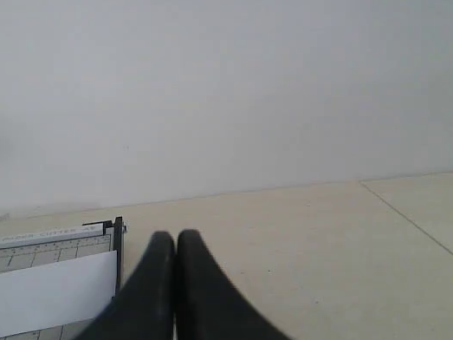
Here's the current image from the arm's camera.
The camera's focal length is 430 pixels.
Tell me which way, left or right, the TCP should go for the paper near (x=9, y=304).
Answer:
left
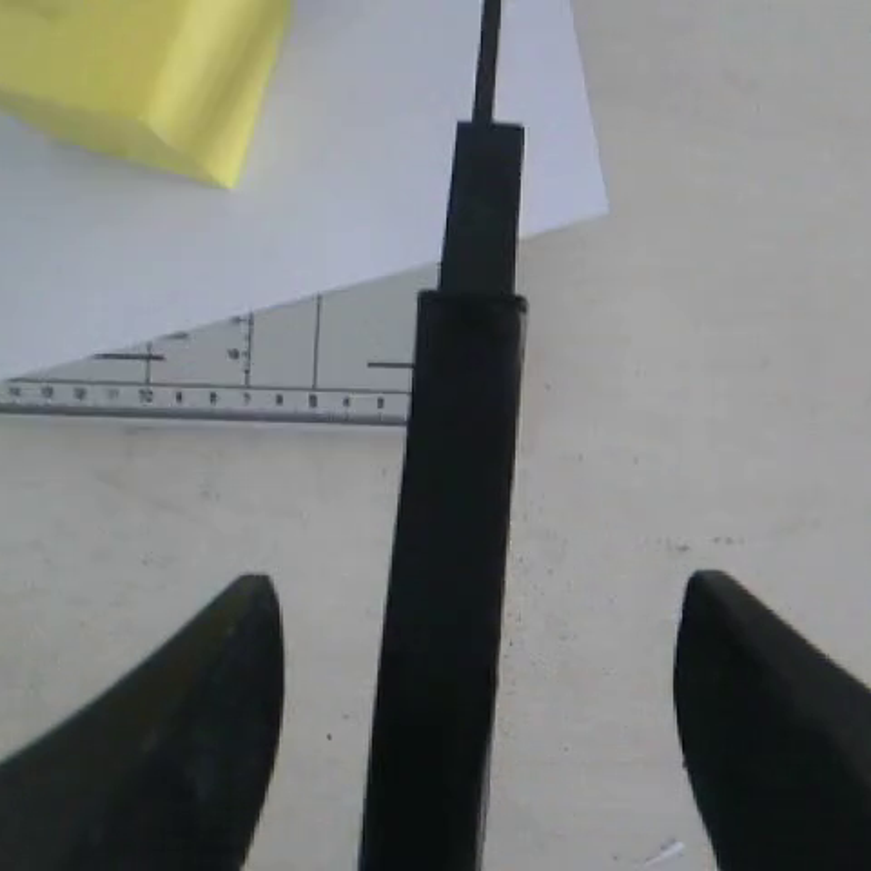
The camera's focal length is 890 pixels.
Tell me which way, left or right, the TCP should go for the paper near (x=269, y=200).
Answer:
left
